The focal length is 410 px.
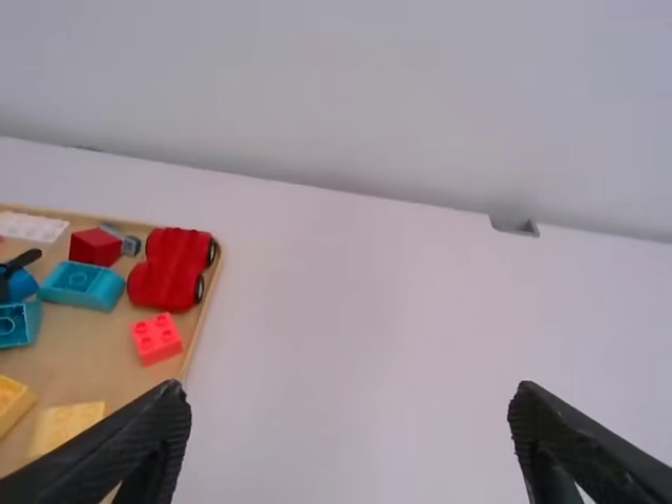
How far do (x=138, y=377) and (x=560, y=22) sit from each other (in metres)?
0.52

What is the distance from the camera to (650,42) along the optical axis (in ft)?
1.38

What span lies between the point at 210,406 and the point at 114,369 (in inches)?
3.34

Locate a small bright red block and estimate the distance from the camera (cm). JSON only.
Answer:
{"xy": [159, 336], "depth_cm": 33.3}

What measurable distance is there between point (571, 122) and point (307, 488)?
0.48 meters

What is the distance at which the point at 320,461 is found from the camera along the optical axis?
0.30 metres

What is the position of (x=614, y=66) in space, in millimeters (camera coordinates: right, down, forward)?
(292, -205, 439)

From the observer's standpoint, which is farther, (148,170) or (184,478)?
(148,170)

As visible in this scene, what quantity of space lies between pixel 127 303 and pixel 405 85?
37.1 centimetres

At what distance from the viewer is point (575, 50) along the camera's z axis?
0.43 metres

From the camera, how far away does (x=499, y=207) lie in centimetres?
57.6

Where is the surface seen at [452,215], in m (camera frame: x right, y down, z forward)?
(0.142, -0.053, 0.543)

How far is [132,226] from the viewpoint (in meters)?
0.43

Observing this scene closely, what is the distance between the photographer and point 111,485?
2.61 inches

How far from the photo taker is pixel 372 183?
558 millimetres

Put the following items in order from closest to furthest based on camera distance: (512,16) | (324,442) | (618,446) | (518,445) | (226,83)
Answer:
(618,446) → (518,445) → (324,442) → (512,16) → (226,83)

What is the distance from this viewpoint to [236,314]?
382 mm

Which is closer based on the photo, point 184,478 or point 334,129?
point 184,478

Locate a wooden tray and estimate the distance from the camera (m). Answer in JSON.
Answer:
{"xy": [96, 362], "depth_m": 0.329}
